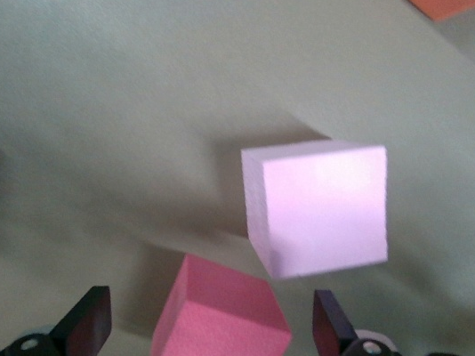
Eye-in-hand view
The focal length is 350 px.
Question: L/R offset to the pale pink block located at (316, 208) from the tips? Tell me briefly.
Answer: 5 centimeters right or so.

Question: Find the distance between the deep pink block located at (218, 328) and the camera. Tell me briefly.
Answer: I'd say 17 centimeters.

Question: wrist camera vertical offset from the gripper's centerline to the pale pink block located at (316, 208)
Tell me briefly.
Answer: Offset is 5 centimeters up.

